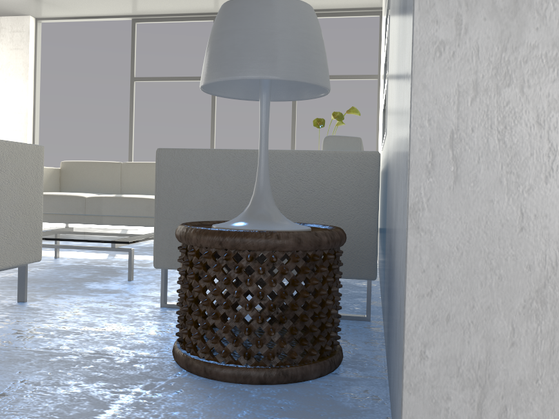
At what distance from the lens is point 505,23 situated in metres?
0.82

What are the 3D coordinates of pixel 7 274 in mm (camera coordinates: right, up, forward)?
(-1328, -319, 2765)

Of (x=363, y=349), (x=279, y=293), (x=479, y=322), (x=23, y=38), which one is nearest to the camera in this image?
(x=479, y=322)

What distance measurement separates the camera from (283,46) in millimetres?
1359

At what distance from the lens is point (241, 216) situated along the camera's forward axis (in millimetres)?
1493

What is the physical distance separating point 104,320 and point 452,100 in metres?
1.46

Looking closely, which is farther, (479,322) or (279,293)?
(279,293)

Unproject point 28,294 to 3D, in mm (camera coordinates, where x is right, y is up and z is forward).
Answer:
(-1017, -344, 2303)

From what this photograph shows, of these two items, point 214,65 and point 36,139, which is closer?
point 214,65

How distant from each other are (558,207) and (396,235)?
1.32 feet

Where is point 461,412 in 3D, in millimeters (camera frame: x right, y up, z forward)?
(263, -294, 843)

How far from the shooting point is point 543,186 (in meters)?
0.82

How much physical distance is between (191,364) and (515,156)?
90cm

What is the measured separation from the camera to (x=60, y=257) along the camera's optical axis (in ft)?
11.4

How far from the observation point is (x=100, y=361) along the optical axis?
145 cm

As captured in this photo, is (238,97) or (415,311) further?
(238,97)

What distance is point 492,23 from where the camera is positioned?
82 cm

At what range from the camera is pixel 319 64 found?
1.42 m

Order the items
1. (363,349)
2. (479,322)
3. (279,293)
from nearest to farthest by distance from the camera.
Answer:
(479,322) → (279,293) → (363,349)

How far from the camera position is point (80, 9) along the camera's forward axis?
660 cm

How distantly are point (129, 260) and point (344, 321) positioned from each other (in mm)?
1168

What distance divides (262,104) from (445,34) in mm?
734

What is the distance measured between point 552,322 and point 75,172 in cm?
464
